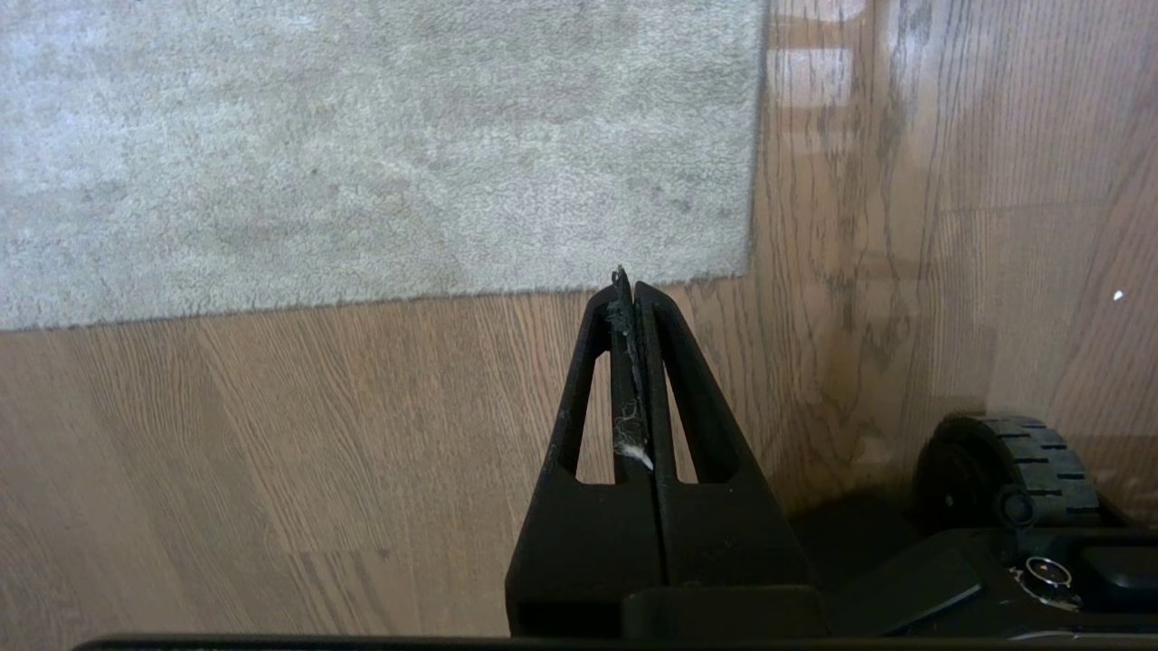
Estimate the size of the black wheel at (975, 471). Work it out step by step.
Real size ≈ 13.5 cm
Endpoints: (915, 473), (1083, 468)
Apparent size = √((1083 − 915)² + (473 − 468)²) = 168 px
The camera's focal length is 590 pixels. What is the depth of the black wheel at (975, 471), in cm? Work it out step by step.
Depth = focal length × real size ÷ apparent size = 590 × 13.5 ÷ 168 = 47.4 cm
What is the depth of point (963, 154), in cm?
44.6
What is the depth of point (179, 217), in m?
0.47
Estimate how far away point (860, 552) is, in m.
0.50
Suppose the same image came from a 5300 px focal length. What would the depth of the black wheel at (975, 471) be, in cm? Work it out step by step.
Depth = focal length × real size ÷ apparent size = 5300 × 13.5 ÷ 168 = 425.9 cm
